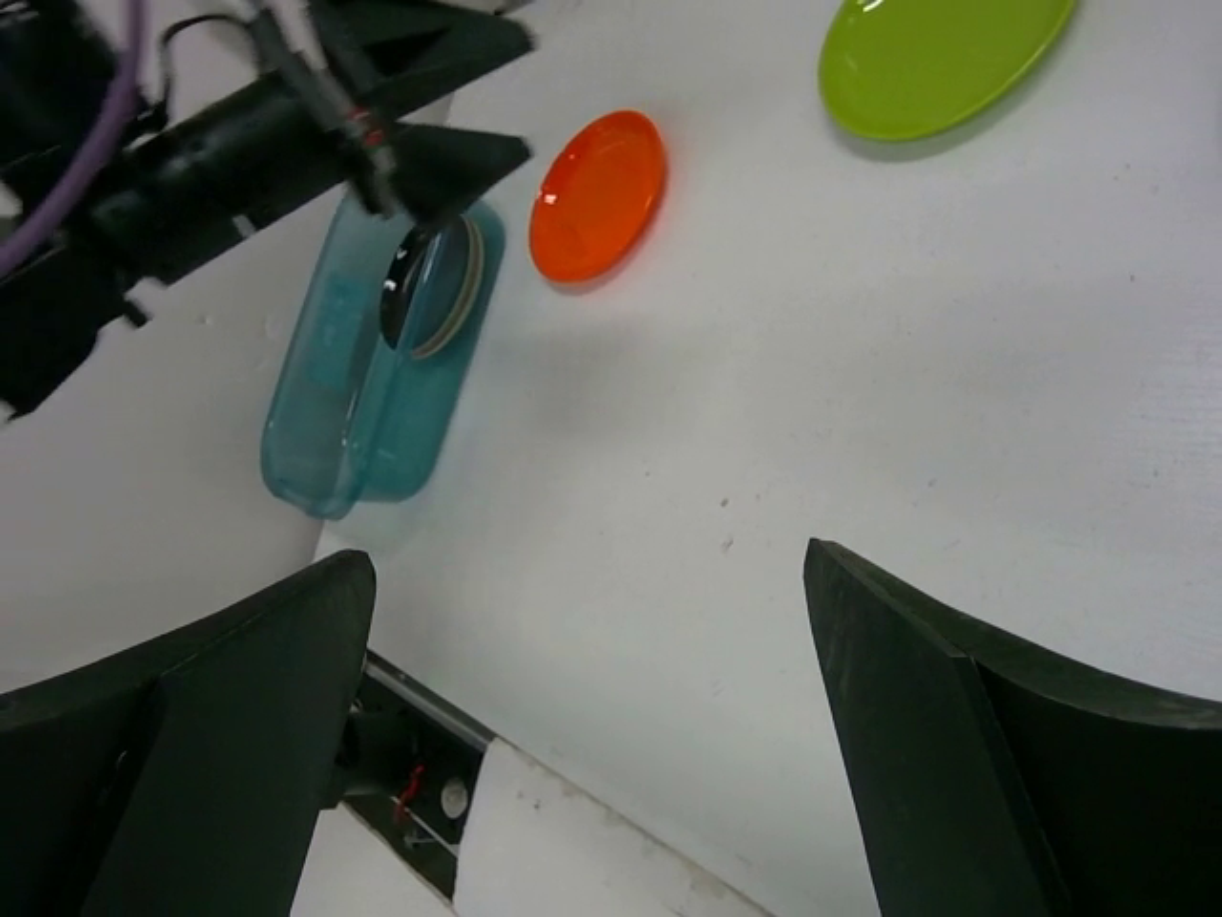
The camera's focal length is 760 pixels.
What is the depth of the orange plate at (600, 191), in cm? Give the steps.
True size ~ 14.7 cm
Edge pixels: (546, 275), (649, 121)
Apparent size = sqrt((649 - 546)**2 + (275 - 121)**2) = 185 px
Distance from the camera = focal length * true size / apparent size = 760 * 14.7 / 185 = 60.4 cm
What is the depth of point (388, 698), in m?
0.661
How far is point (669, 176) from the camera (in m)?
0.582
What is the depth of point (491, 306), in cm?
71.0
